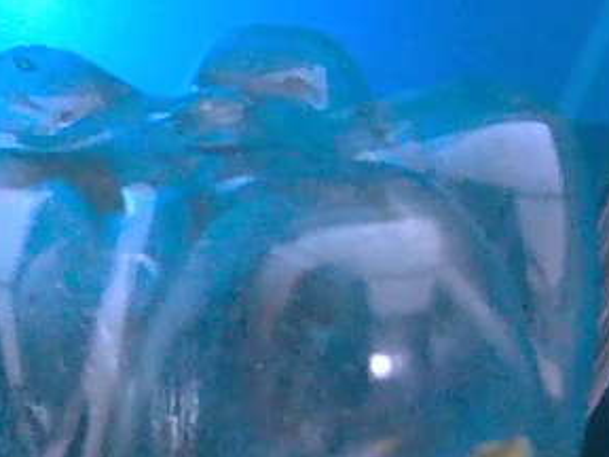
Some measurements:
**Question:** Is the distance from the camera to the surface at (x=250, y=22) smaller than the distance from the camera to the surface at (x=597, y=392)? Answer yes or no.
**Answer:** Yes.

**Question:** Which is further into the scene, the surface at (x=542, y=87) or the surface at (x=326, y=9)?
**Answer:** The surface at (x=542, y=87).

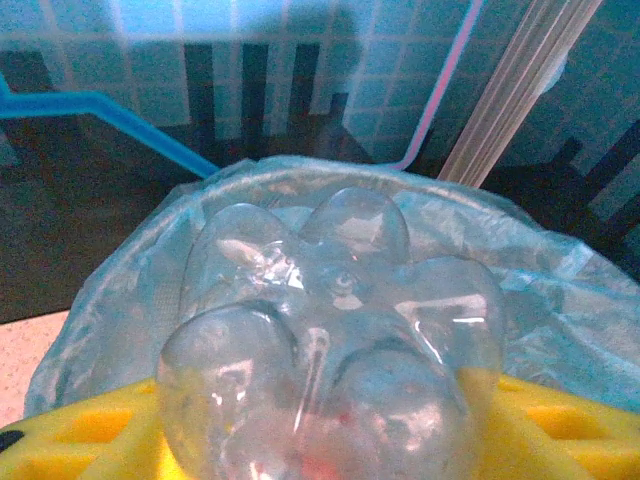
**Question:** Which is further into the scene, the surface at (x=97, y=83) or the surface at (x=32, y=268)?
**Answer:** The surface at (x=32, y=268).

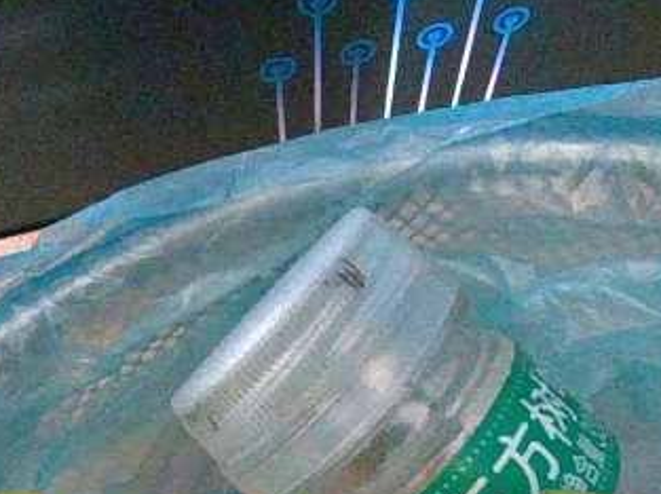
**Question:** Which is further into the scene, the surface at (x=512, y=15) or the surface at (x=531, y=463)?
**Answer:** The surface at (x=512, y=15).

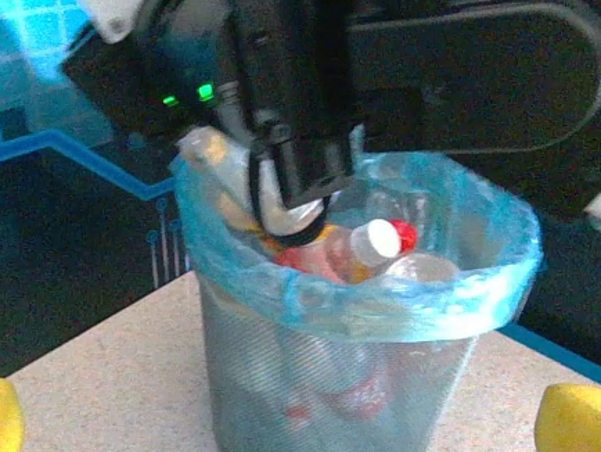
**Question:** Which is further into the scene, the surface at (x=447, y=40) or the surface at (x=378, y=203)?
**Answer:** The surface at (x=378, y=203).

